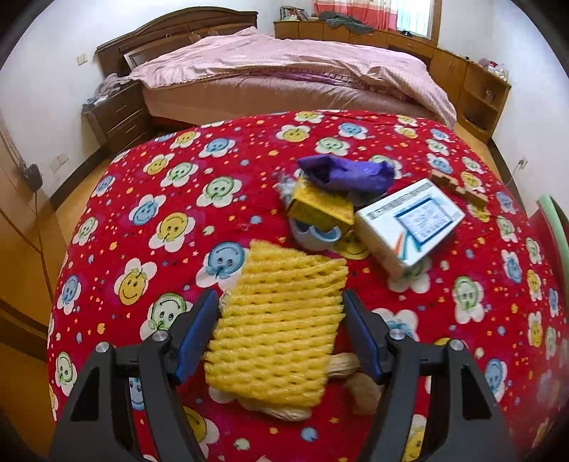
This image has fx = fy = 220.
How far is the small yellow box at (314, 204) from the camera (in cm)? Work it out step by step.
True span ≈ 4.3 cm
Edges: (292, 195), (354, 221)
Span in pixels = sqrt((354 - 292)^2 + (221 - 195)^2) = 67 px
Depth = focal length * true span / span in pixels = 220 * 4.3 / 67 = 14.1 cm
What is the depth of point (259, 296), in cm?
10.8
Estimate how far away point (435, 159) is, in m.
0.207
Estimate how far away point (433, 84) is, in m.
0.523
